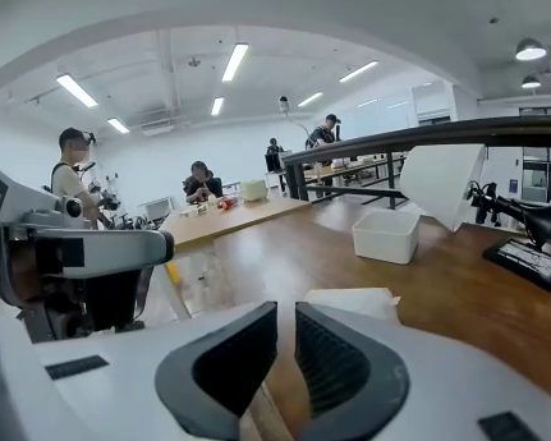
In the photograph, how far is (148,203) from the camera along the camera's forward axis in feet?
16.308

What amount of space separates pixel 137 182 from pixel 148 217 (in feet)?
3.596

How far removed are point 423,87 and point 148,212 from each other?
797.7 cm

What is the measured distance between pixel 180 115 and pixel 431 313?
240.79 inches

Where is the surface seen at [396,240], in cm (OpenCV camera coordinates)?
(23.0, 4.0, 32.9)

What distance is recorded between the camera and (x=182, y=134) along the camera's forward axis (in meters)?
4.973

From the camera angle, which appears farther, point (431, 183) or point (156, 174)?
point (156, 174)

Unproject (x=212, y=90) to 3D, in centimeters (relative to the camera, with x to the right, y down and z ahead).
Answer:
(-156.7, -318.2, 408.4)

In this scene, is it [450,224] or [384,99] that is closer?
[450,224]

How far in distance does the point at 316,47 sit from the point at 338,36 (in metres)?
2.323

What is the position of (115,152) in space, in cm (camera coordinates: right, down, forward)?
(-471.0, -193.7, 459.9)

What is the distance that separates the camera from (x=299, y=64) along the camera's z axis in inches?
141.52

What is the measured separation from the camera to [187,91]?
3.830 meters

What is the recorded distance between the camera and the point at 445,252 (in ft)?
1.060

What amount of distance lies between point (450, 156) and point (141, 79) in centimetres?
474.7

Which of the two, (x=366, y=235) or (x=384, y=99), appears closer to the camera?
(x=366, y=235)

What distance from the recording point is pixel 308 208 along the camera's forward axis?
86.9 centimetres

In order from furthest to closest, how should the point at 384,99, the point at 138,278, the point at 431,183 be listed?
the point at 384,99
the point at 431,183
the point at 138,278

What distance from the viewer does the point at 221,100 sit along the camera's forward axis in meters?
4.085

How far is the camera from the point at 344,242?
1.614 feet

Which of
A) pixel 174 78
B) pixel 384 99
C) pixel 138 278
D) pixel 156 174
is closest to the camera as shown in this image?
pixel 138 278

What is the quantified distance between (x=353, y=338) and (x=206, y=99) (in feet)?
18.779

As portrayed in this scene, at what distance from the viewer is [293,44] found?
2.852 meters
